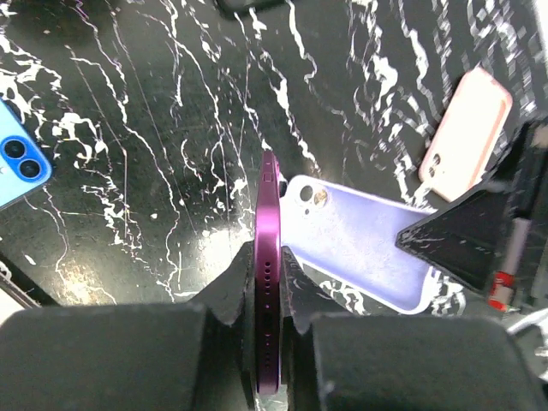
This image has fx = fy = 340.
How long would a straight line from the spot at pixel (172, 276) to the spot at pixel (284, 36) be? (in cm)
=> 25.7 cm
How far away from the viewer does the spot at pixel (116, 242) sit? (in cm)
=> 28.9 cm
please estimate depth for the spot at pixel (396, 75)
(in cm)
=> 37.2 cm
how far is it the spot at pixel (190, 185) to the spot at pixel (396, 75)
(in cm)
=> 25.7 cm
